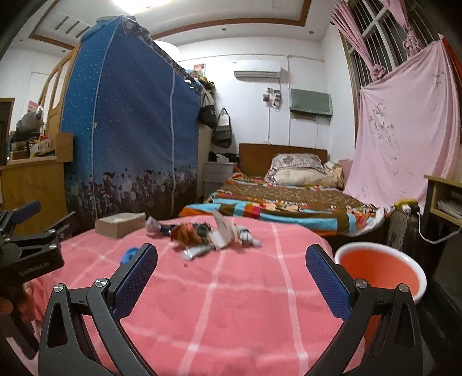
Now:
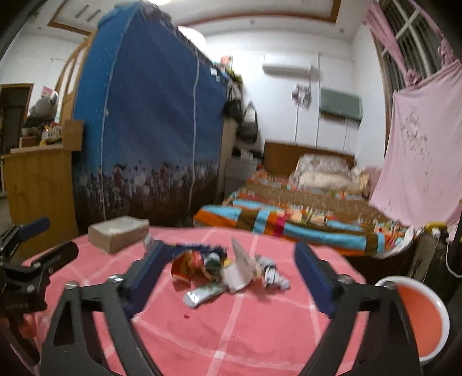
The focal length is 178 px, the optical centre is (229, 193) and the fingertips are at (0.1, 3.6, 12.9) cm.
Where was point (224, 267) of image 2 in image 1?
[210, 233]
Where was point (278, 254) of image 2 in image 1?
[251, 226]
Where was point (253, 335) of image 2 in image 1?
[235, 272]
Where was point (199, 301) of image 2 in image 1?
[194, 255]
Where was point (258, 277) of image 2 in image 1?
[236, 238]
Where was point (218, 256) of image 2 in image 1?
[205, 226]
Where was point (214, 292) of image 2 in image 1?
[204, 250]
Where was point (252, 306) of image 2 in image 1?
[233, 256]
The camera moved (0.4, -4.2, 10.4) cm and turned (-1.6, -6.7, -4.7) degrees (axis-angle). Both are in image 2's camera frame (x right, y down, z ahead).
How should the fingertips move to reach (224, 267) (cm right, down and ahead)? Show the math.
Match in image 1: (210, 233)
Lens distortion: too large to triangulate
Depth ≈ 23.9 cm
Right of the camera ≈ -0.6 cm
Down from the camera ≈ 10.7 cm
Offset = (right, down, depth) - fingertips = (-0.6, 10.7, 23.9) - (0.1, 3.6, 12.9) = (-0.7, 7.1, 11.0) cm
Would closing now pinch that exact spot? no
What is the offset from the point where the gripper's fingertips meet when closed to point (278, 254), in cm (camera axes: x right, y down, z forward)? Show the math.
Match in image 1: (251, 226)
Lens distortion: too large to triangulate
Depth ≈ 31.9 cm
Right of the camera ≈ 9.5 cm
Down from the camera ≈ 11.8 cm
Offset = (right, down, depth) - fingertips = (9.5, 11.8, 31.9) - (0.1, 3.6, 12.9) = (9.4, 8.2, 19.0) cm
Would closing now pinch that exact spot? no
